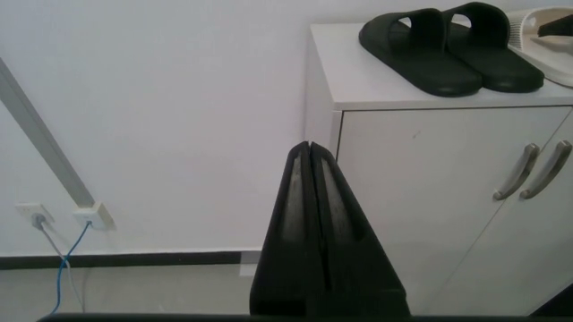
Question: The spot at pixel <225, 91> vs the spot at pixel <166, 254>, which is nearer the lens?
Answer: It's the spot at pixel <225, 91>.

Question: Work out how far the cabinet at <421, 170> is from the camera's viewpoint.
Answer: Estimated at 32.6 cm.

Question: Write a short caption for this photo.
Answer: Sandals on a white cabinet

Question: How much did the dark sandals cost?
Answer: I can't tell their price from the photo.

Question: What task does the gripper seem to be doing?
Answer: It isn't clear, as the gripper looks closed and empty and is simply in front of a cabinet with footwear on top.

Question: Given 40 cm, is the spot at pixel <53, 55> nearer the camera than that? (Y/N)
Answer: N

